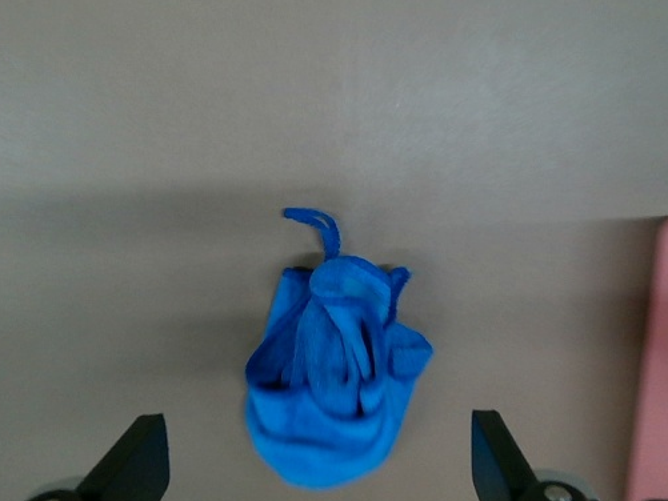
Which is closer to where the photo was taken from, pixel (22, 409) or the wad near (330, 380)?
1: pixel (22, 409)
2: the wad near (330, 380)
2
Please tell me the depth of pixel (384, 185) as seen from the camera.
1: 34 mm
2: 70 mm
3: 297 mm
4: 144 mm
3
Depth of pixel (190, 160) from the viewer?
1: 295 mm
2: 31 mm
3: 140 mm
4: 66 mm
1
Which is nearer in depth, pixel (607, 349) or pixel (494, 431)?
1: pixel (494, 431)
2: pixel (607, 349)
1
Let me know the depth of pixel (212, 124).
1: 194 mm
2: 291 mm
3: 129 mm
4: 85 mm
2
please estimate depth for pixel (398, 292)
1: 144 mm
2: 560 mm
3: 284 mm
4: 1105 mm
3
